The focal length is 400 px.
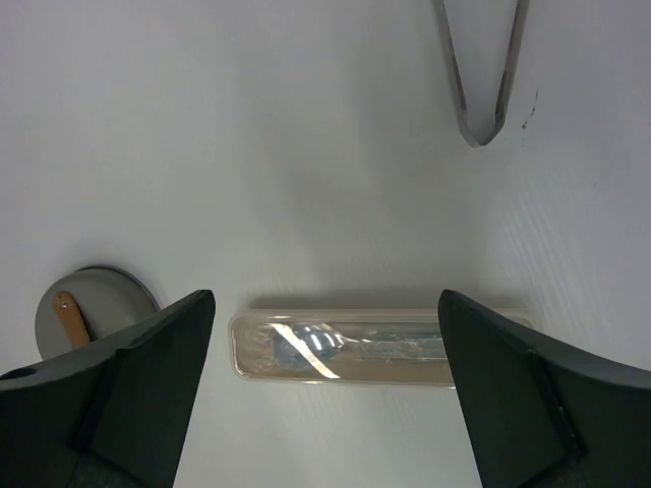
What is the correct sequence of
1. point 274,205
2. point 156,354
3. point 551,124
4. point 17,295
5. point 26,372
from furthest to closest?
point 17,295 > point 274,205 > point 551,124 > point 156,354 > point 26,372

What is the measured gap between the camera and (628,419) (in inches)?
2.22

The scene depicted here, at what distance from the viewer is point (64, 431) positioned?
66 millimetres

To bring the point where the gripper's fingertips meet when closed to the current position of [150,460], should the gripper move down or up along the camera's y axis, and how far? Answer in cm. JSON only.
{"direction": "down", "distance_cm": 3.3}

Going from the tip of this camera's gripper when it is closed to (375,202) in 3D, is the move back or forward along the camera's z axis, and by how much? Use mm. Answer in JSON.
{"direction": "forward", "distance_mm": 118}

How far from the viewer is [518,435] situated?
8.9 centimetres

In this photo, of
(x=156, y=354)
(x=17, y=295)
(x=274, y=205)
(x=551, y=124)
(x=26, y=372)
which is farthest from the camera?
(x=17, y=295)

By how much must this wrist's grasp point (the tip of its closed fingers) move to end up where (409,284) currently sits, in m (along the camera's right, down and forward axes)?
(0.056, 0.005, 0.121)

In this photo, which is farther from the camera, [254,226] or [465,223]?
[254,226]

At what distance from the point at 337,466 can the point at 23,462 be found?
11.08 inches

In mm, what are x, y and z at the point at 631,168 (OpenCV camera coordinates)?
(179, -47, 233)

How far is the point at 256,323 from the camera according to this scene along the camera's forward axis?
282 millimetres

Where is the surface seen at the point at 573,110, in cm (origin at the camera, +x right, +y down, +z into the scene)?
(14.5, -8.2, 23.5)

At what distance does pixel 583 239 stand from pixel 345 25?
0.202 m

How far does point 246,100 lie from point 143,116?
0.082 m

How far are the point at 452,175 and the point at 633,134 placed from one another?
0.104 m

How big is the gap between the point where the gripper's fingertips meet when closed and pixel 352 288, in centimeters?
13.1

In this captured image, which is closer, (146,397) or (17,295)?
(146,397)

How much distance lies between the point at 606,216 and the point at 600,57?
0.093m

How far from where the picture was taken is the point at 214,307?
0.504 feet

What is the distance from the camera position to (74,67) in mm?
300

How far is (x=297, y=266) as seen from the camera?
0.285m

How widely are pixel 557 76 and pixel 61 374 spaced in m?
0.276

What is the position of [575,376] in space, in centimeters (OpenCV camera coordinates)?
(4.3, 2.3, 7.0)

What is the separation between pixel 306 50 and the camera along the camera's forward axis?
0.263 metres

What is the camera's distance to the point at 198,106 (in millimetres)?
283
